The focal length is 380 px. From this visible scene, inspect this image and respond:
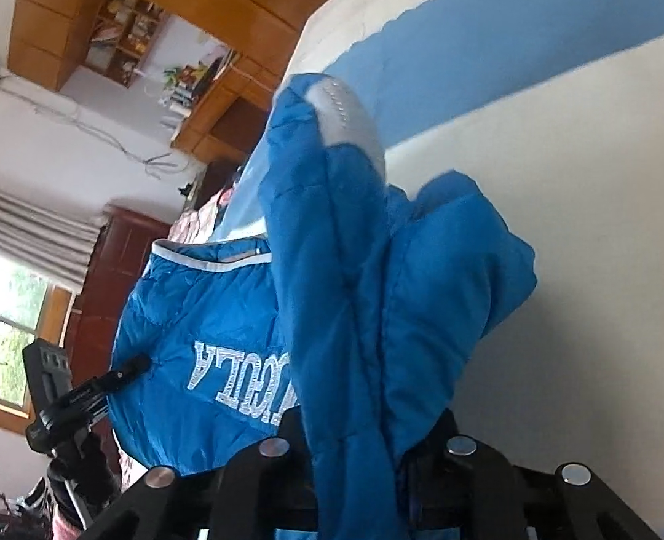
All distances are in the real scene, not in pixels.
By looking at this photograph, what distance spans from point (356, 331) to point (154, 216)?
284.8 cm

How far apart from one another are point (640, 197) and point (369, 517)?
0.236m

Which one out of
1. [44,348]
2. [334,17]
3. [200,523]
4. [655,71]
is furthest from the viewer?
[334,17]

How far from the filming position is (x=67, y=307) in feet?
6.514

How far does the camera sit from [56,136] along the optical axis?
6.997 ft

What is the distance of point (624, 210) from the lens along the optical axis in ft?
0.599

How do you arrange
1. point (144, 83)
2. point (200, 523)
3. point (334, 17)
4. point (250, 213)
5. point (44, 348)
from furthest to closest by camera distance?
point (144, 83), point (334, 17), point (250, 213), point (44, 348), point (200, 523)

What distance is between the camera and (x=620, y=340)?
164mm

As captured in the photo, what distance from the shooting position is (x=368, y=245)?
0.101 meters

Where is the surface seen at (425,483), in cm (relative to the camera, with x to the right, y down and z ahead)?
(2.0, 4.7, 7.2)

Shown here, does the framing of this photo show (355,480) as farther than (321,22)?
No

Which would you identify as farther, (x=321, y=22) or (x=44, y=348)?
(x=321, y=22)

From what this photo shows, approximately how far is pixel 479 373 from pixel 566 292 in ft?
0.258

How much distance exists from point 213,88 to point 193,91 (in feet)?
1.923

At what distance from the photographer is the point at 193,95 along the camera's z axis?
266.4 cm

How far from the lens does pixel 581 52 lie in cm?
23.5

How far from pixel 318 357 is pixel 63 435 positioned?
0.377m

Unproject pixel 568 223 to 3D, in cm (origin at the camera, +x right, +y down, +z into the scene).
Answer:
(15.6, -3.2, 21.4)

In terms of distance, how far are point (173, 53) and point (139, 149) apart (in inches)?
32.92

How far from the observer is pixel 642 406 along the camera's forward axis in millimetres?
140

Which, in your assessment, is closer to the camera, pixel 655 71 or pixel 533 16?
pixel 655 71

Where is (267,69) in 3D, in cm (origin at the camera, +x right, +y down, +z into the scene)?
(-42.8, -125.5, 210.9)

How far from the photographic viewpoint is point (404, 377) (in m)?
0.087
